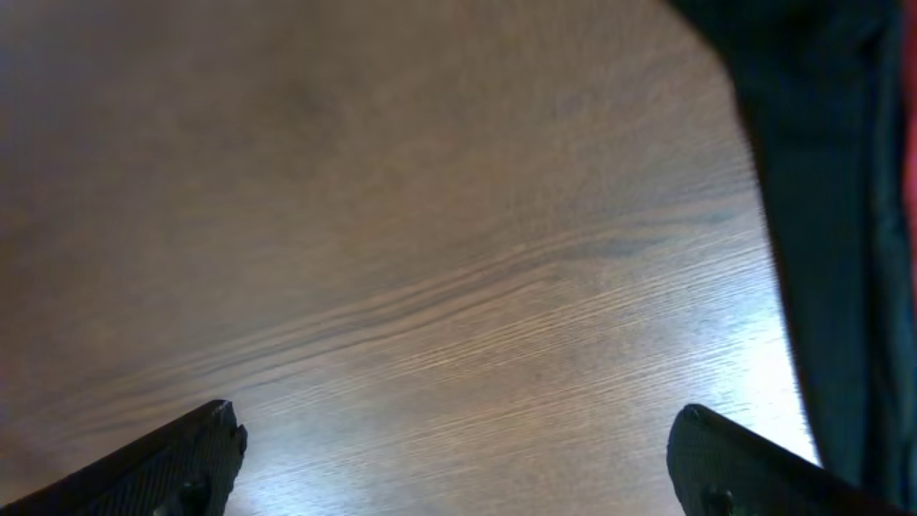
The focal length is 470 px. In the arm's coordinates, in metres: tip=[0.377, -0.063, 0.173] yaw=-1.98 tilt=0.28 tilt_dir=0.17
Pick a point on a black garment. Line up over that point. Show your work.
Black garment: pixel (810, 50)
Spot straight below the gripper: (505, 254)
Error right in the image ≈ 0.143 m
Error up in the image ≈ 0.106 m
Image right, in the arm's axes = (cos(yaw), sin(yaw)) = (cos(-1.98), sin(-1.98)) = (-0.398, -0.917)
Image up, in the arm's axes = (-sin(yaw), cos(yaw)) = (0.917, -0.398)
Move = error right * image right + error up * image up = 0.143 * (-0.398, -0.917) + 0.106 * (0.917, -0.398) = (0.040, -0.173) m
New position = tip + move = (0.377, -0.063) + (0.040, -0.173) = (0.417, -0.236) m
Length of the move = sqrt(0.040^2 + (-0.173)^2) = 0.178 m
Already lined up (within 0.02 m)? 0.178 >= 0.02, so no
